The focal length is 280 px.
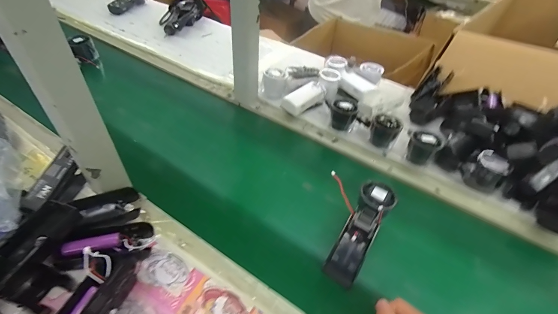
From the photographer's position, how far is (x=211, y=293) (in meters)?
0.345

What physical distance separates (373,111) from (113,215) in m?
0.511

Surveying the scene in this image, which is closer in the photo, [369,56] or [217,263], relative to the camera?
[217,263]

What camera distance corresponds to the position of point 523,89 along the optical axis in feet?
2.031

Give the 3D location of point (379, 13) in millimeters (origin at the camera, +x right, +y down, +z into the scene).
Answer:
(564, -806, 1595)

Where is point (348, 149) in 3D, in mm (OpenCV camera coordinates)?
(141, -15, 573)

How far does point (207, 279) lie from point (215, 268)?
0.058 feet

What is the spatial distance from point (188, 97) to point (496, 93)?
731 millimetres

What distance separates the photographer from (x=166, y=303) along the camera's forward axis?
33.5cm

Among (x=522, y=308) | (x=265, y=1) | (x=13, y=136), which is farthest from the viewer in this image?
(x=265, y=1)

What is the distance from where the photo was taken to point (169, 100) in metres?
0.720

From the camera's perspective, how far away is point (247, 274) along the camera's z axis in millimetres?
377

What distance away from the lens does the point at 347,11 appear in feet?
5.260

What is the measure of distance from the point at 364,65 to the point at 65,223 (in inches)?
26.35

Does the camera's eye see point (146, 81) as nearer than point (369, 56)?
Yes

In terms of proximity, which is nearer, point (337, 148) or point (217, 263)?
point (217, 263)

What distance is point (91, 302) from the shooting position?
11.13 inches

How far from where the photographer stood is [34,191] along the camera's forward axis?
37.1 cm

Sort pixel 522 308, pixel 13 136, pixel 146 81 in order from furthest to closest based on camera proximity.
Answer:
1. pixel 522 308
2. pixel 146 81
3. pixel 13 136

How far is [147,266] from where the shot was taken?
1.189 feet

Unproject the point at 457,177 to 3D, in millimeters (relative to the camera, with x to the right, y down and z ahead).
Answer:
(331, 39, 526)

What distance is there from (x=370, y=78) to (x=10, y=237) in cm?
71.6

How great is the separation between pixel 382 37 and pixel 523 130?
2.297 feet
